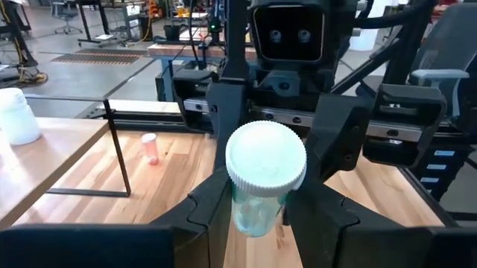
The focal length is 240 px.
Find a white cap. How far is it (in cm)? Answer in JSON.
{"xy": [265, 175], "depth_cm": 8.2}
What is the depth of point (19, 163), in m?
0.255
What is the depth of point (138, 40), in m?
5.078
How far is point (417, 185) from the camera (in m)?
0.447
